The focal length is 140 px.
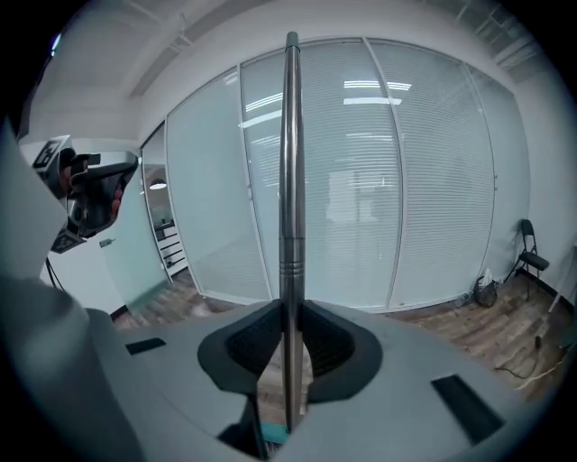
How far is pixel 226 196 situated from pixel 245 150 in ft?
1.292

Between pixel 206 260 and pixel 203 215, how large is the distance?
0.487 m

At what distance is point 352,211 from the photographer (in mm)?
844

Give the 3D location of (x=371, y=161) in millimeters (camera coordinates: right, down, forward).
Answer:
(509, -443, 723)

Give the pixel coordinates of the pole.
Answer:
(288, 180)

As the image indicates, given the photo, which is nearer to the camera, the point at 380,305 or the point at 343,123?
the point at 343,123

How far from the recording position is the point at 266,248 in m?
1.079

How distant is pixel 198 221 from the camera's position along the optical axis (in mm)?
1182

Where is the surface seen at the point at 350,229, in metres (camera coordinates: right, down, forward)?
(0.405, -0.019, 0.880)

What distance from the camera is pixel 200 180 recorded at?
105.8 centimetres

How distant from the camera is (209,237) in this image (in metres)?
1.199

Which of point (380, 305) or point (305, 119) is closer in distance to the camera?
point (305, 119)

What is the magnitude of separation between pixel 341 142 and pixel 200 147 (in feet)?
3.832

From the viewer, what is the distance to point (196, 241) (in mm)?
1260

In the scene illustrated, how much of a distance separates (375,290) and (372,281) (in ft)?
0.353

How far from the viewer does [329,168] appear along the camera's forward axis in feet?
2.644

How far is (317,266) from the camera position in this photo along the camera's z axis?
1.015m
